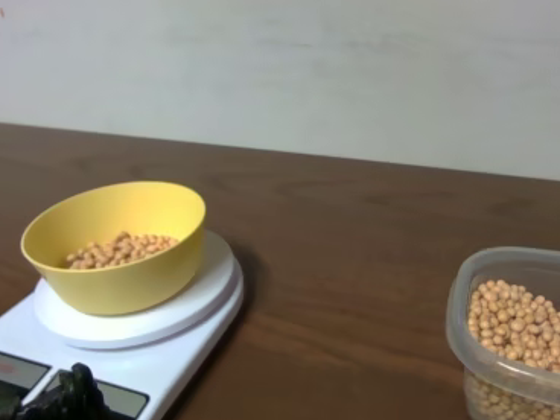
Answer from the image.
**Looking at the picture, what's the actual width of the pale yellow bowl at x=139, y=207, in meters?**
0.108 m

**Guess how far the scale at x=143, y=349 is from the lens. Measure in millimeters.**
317 mm

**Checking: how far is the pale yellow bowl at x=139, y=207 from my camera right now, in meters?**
0.386 m

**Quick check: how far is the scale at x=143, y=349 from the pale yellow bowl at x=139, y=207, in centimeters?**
12.0 cm

